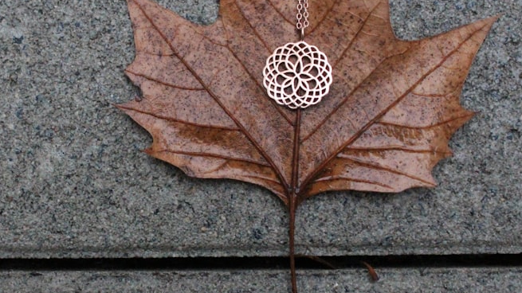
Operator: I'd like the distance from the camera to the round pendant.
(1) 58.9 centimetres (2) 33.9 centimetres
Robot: (2) 33.9 centimetres
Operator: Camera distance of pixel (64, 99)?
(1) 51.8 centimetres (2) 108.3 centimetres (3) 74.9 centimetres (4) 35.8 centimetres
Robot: (4) 35.8 centimetres
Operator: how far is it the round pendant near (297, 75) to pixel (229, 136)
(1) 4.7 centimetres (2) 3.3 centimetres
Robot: (2) 3.3 centimetres
